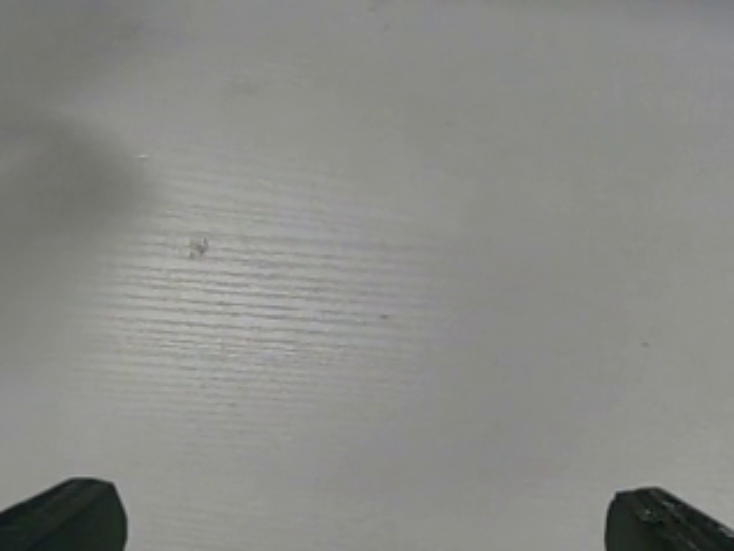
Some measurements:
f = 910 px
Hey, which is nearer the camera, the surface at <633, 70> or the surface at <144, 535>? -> the surface at <144, 535>
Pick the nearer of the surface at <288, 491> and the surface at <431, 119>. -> the surface at <288, 491>
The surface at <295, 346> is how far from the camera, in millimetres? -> 340 mm
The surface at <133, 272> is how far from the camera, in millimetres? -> 345 mm
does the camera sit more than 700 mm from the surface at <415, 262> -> no
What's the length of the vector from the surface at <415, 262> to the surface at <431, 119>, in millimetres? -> 61 mm
